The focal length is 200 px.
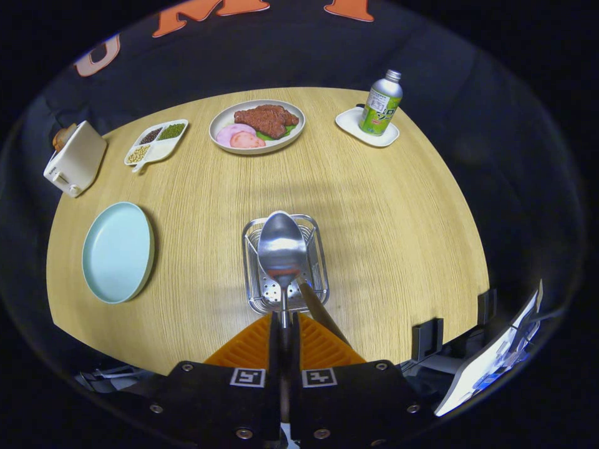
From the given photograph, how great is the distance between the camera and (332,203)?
32.4 cm

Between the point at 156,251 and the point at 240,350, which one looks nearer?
the point at 240,350

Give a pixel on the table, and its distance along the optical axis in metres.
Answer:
[394,211], 0.323 metres

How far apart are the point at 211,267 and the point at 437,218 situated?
40.3 centimetres

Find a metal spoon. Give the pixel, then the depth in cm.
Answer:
(282, 250), 15.3 cm

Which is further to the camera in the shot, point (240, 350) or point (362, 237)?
point (362, 237)

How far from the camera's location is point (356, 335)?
0.241 metres

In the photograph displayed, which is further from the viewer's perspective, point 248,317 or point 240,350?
point 248,317

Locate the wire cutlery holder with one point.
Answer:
[251, 281]

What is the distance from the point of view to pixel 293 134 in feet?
1.222

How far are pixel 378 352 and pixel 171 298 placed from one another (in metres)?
0.328

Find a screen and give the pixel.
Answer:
[496, 356]

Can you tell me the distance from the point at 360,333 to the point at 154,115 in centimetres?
87.0

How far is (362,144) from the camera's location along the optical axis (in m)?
0.388

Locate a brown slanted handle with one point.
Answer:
(321, 308)

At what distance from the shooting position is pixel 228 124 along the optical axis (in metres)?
0.401

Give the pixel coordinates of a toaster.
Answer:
(75, 158)

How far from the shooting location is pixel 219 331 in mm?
238

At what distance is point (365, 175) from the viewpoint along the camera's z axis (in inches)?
13.83

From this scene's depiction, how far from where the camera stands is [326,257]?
288 mm

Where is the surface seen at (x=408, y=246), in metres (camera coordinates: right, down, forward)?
(0.178, 0.038, 0.298)

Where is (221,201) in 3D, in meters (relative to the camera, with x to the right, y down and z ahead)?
(-0.129, -0.046, 0.322)

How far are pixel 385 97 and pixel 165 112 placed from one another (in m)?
0.649
